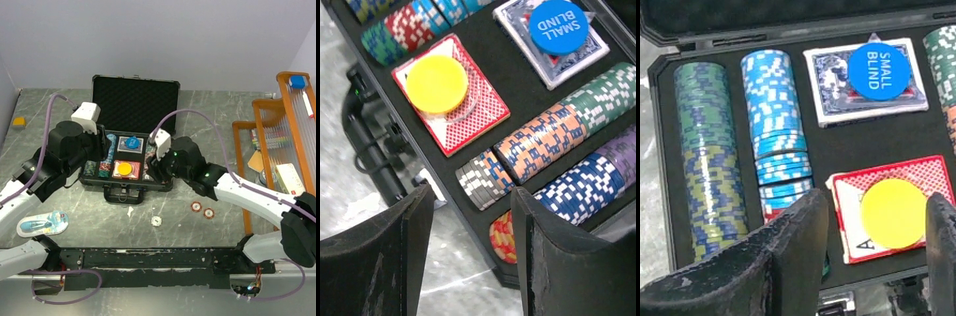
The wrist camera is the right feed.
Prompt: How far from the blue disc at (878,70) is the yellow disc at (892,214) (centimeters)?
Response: Straight line: 11.4 centimeters.

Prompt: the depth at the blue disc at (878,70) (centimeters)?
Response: The camera is 35.6 centimeters from the blue disc at (878,70).

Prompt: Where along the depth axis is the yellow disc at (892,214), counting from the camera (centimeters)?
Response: The camera is 32.5 centimeters from the yellow disc at (892,214).

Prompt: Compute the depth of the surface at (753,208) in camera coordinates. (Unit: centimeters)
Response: Somewhere near 35.6 centimeters.

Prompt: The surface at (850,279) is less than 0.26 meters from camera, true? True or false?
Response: false

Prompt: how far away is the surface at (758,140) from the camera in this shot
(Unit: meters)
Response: Roughly 0.358 meters.

